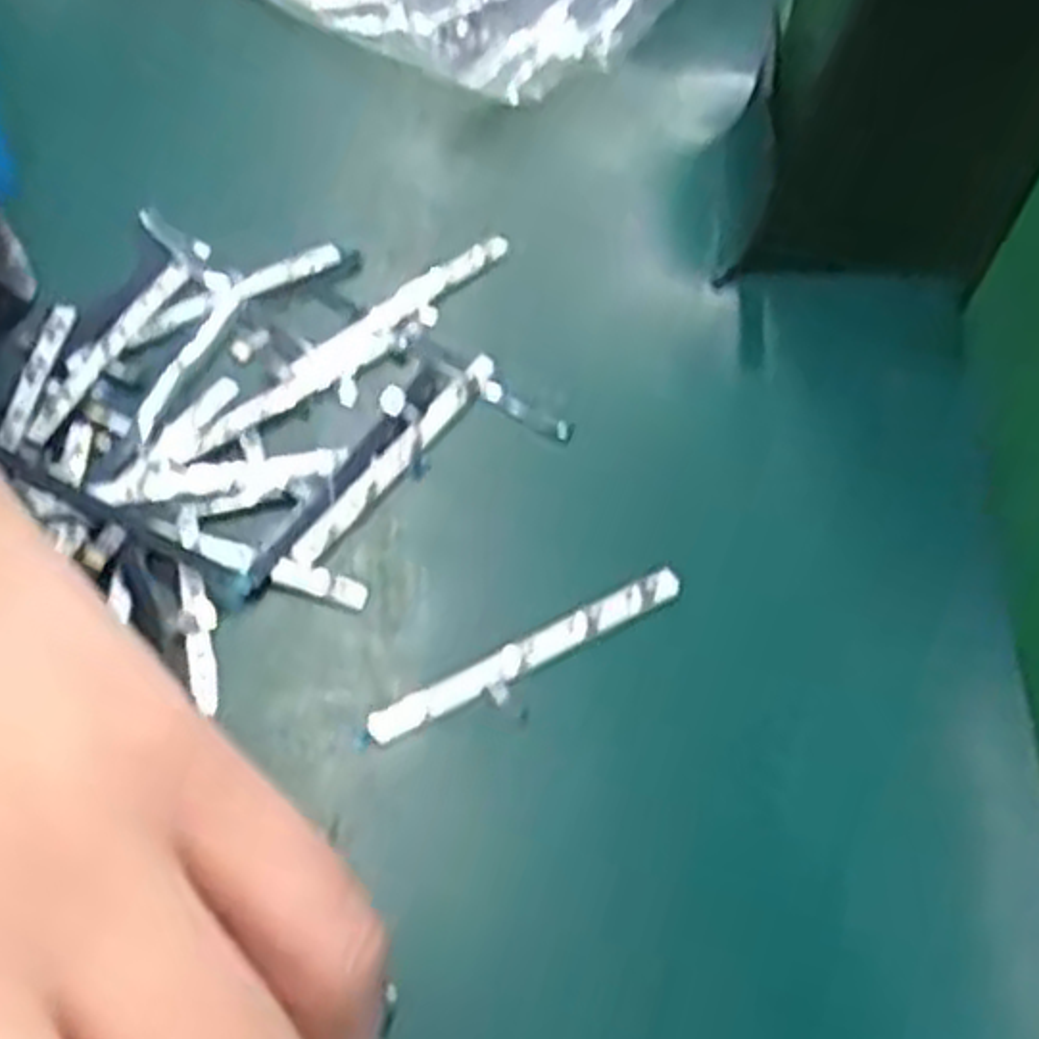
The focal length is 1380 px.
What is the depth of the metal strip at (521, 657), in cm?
22.3
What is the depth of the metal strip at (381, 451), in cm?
24.6
